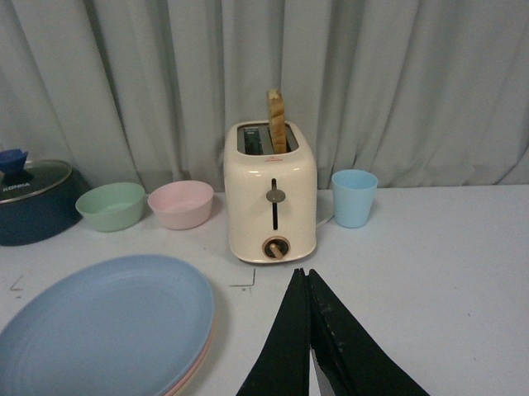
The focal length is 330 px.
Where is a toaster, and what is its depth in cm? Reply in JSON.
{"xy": [270, 187], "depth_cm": 42.7}
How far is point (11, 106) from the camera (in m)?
0.577
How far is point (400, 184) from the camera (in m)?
0.678
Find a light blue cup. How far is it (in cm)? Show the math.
Position in the image: (350, 216)
Opposite edges: (354, 170), (354, 227)
Apparent size = 227 − 170 = 57 px
True size ≈ 10.1 cm
Distance from the camera = focal length × true size ÷ apparent size = 330 × 10.1 ÷ 57 = 58.5 cm
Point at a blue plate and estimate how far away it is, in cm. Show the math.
Position in the image: (121, 327)
Opposite edges: (7, 325), (212, 325)
Apparent size = 212 − 7 = 205 px
True size ≈ 22.7 cm
Distance from the camera = focal length × true size ÷ apparent size = 330 × 22.7 ÷ 205 = 36.5 cm
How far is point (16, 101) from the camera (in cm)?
57.1
